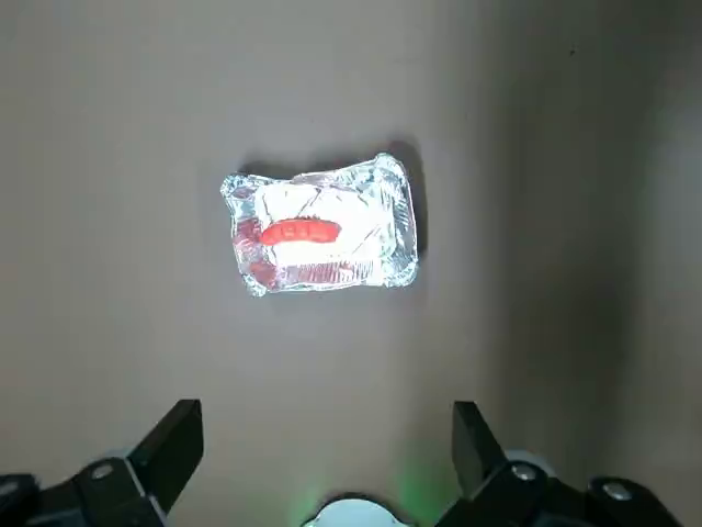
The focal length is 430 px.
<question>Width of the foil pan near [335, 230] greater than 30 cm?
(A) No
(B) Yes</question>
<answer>(A)</answer>
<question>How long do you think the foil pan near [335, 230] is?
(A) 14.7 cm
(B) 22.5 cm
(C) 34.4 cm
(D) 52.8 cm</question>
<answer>(B)</answer>
